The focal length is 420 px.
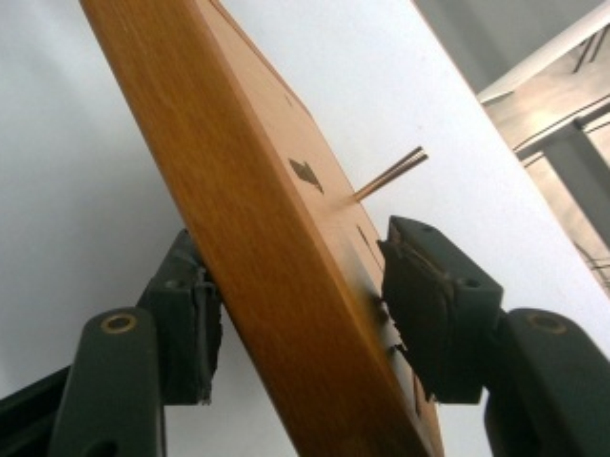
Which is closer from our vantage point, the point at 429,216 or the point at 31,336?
the point at 31,336

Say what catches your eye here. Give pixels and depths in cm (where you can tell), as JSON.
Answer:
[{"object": "block", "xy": [248, 191], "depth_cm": 6.9}, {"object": "peg", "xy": [393, 172]}]

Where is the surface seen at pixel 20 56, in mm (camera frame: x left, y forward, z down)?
(125, 171, -76)

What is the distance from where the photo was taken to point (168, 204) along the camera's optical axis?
0.613 feet

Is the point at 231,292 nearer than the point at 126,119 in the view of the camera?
Yes

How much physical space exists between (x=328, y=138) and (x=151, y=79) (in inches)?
8.28

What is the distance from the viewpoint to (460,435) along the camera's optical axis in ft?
0.756

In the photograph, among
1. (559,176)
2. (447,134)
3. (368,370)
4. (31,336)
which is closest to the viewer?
(368,370)

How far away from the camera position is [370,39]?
35.9 cm

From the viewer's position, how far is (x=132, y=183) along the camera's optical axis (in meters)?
0.180

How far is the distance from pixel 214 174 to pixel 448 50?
75.37 inches

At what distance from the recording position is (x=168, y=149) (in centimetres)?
6.9

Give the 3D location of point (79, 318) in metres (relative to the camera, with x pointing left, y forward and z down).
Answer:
(0.084, 0.146, 0.034)

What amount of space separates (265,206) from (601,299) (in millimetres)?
448

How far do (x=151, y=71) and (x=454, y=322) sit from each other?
0.222 ft

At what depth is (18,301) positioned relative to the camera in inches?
5.40

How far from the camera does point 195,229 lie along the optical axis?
0.069m

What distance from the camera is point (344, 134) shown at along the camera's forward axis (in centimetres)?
28.4
